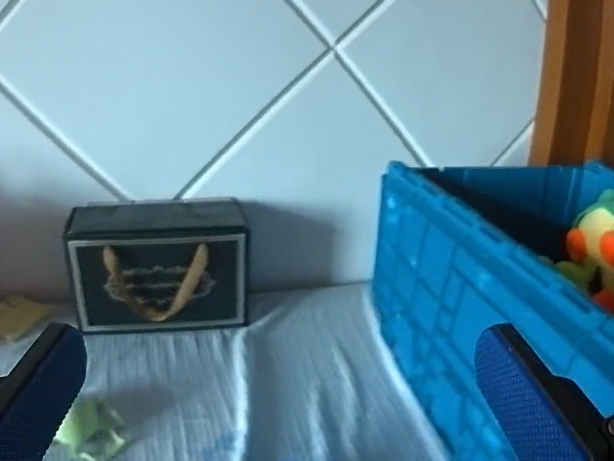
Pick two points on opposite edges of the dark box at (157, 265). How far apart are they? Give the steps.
Actual size ≈ 20.3 cm
Edge pixels: (155, 202), (160, 329)
Size in pixels = sqrt((160 - 155)^2 + (329 - 202)^2) = 127 px
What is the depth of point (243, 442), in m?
0.519
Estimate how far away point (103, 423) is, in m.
0.505
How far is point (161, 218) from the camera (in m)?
0.707
